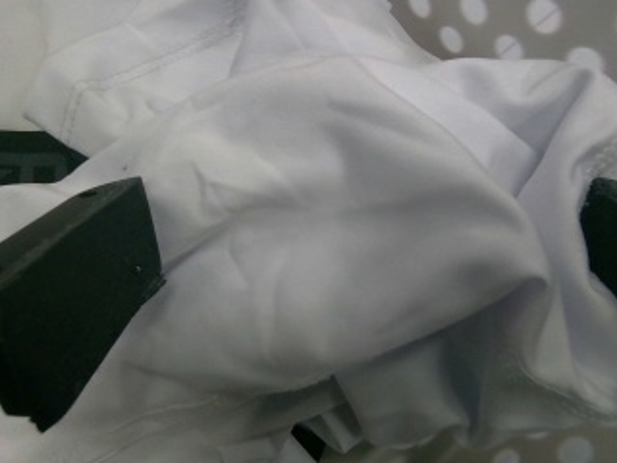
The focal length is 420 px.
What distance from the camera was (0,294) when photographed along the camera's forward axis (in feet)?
0.186

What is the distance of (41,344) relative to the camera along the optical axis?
63 mm

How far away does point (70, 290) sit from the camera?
69 mm

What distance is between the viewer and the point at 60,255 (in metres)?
0.067

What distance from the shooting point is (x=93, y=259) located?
0.243ft

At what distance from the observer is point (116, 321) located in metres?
0.080

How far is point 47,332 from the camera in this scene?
64 mm

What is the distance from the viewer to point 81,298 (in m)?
0.071

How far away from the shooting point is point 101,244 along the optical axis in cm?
7.6
